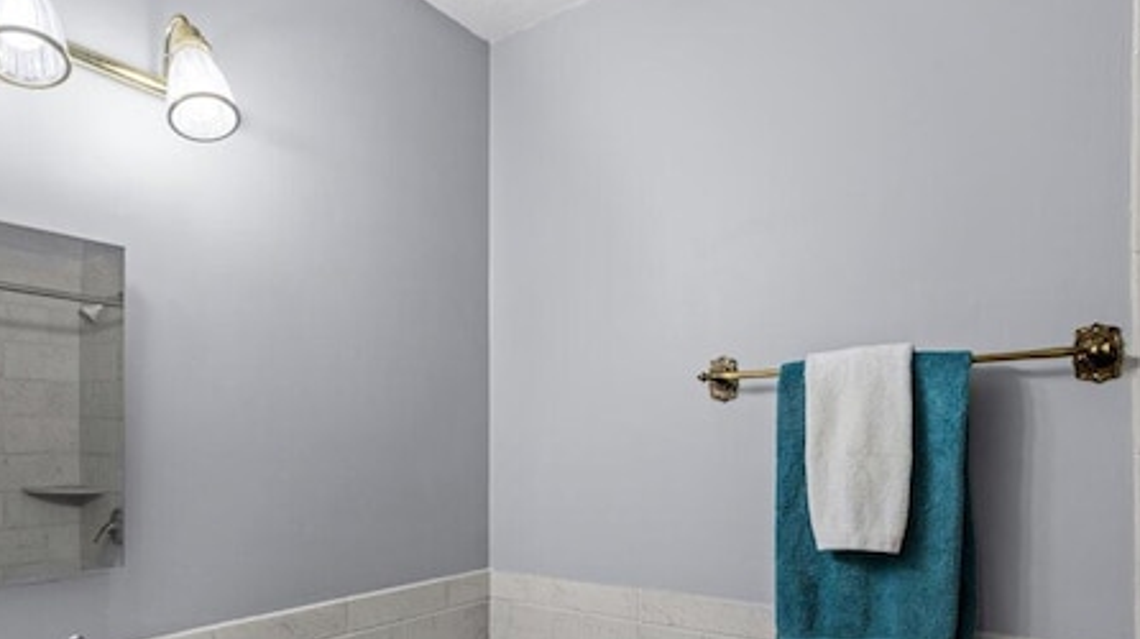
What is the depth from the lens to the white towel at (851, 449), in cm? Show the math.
Edges: (858, 346), (858, 553)
Actual size parallel to the image plane ≈ 35.1 cm
Apparent size = 553 - 346 = 207 px
Focal length ≈ 800 px
Distance = focal length × actual size / apparent size = 800 × 35.1 / 207 = 135.7 cm
